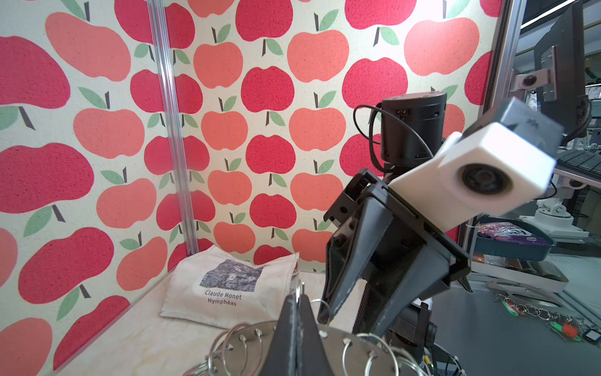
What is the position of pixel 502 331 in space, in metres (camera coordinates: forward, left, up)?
(0.530, -0.521, -0.349)

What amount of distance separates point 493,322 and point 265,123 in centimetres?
84.8

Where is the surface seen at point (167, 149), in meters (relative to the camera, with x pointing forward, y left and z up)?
(0.795, 0.485, 0.122)

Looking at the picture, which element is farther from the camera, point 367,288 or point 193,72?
point 193,72

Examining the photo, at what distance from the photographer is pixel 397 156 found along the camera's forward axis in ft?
0.694

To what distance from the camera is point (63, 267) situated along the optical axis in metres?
0.505

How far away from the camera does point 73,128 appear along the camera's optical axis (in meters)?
0.525

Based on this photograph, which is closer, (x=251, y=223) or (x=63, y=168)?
(x=63, y=168)

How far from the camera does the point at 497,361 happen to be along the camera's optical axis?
466mm

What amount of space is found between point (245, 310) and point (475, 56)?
0.890 metres

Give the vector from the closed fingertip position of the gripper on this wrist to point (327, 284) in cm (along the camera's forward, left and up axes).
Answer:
(5.5, -2.3, -1.6)

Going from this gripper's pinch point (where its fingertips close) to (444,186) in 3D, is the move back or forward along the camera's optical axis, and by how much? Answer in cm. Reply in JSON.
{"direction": "forward", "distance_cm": 3.1}

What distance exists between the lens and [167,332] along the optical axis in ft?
1.790

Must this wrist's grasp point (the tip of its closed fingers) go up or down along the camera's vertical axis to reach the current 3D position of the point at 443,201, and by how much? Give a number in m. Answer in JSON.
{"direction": "up", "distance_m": 0.040}

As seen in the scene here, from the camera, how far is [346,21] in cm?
60.9

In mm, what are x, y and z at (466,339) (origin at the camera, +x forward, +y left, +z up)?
(514, -418, -356)

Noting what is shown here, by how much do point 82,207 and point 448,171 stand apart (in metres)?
0.769

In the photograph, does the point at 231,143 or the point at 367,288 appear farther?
the point at 231,143

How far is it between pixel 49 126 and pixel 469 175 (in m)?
0.765

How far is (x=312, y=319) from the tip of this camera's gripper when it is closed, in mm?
20

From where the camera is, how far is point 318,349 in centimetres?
6.4

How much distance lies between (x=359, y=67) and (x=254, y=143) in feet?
1.347

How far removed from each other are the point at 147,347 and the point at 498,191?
2.351ft

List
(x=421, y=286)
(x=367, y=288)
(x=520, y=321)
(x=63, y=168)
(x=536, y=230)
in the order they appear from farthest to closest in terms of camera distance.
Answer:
(x=536, y=230) → (x=520, y=321) → (x=63, y=168) → (x=367, y=288) → (x=421, y=286)

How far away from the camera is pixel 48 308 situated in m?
0.480

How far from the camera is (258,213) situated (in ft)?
2.708

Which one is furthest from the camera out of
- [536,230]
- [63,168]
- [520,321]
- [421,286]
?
[536,230]
